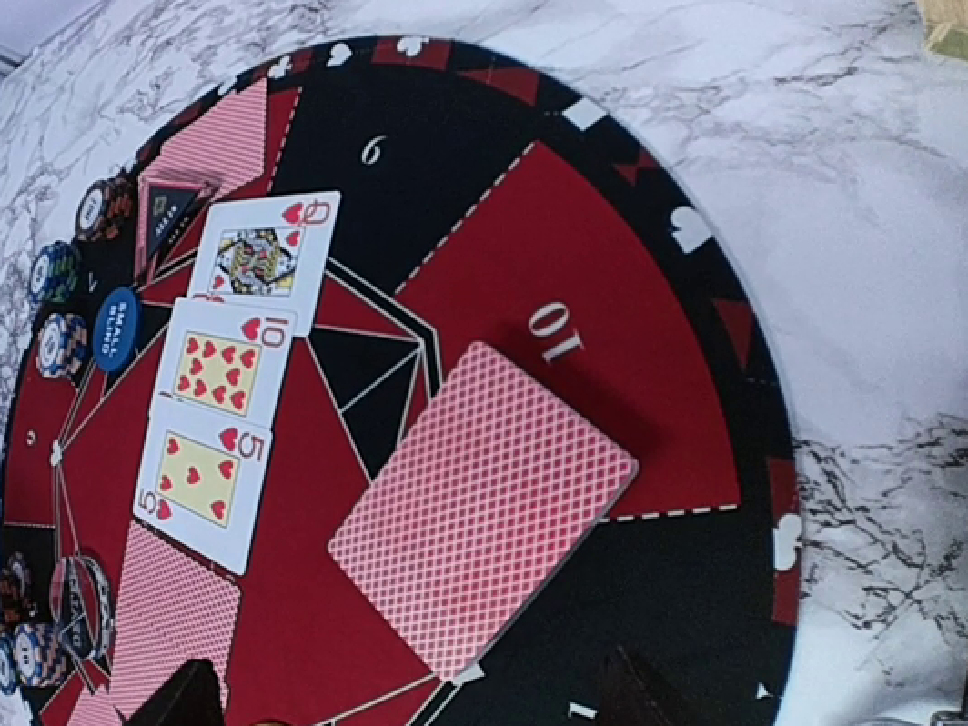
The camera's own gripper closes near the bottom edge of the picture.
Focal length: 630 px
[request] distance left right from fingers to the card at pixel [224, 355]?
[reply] Left 8 centimeters
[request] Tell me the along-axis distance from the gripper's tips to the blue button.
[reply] 25 centimeters
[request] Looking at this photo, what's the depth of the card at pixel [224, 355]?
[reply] 27 centimeters
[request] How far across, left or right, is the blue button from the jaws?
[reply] Left 16 centimeters
